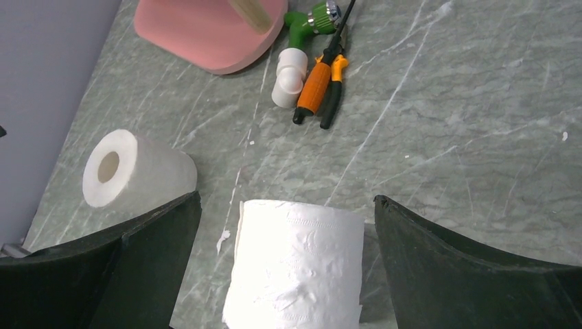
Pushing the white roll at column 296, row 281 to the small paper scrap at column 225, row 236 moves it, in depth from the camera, farther
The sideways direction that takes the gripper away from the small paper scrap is right.
